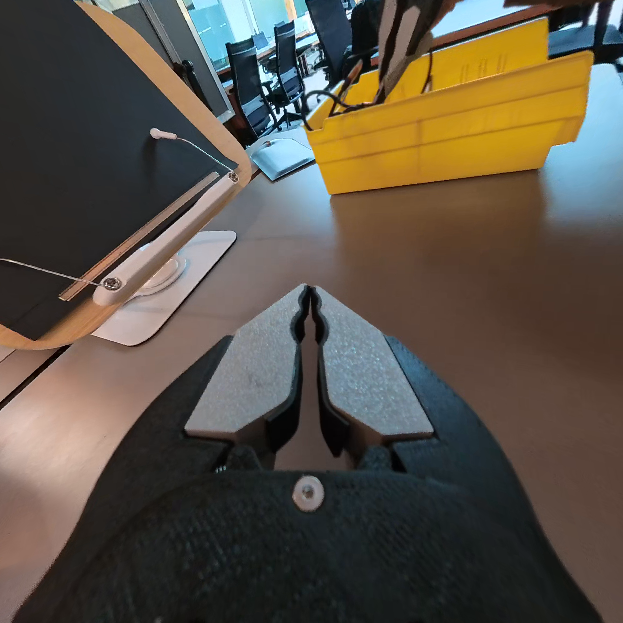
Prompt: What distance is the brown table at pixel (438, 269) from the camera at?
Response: roughly 25.3 cm

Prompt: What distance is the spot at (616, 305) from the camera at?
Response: roughly 18.3 cm

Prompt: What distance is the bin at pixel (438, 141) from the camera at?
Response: roughly 30.8 cm

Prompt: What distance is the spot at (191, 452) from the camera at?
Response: roughly 6.0 cm

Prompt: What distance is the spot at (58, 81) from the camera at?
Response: roughly 24.8 cm

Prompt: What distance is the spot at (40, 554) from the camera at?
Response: roughly 18.5 cm

